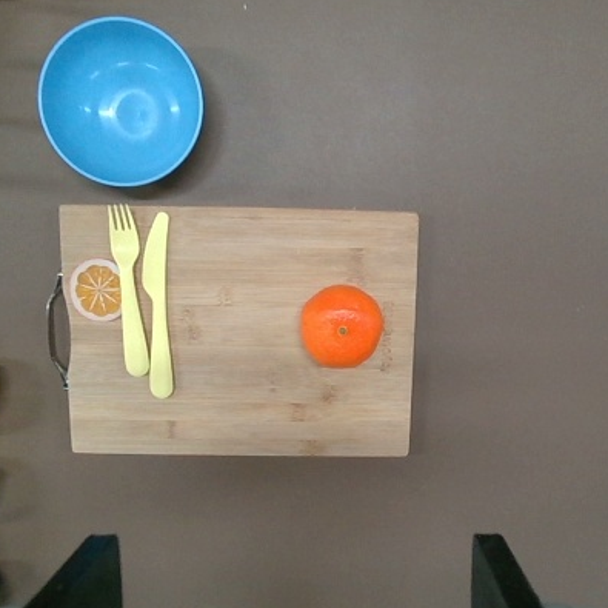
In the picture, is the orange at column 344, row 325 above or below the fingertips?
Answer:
Above.
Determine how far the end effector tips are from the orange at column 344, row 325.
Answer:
13.6 in.
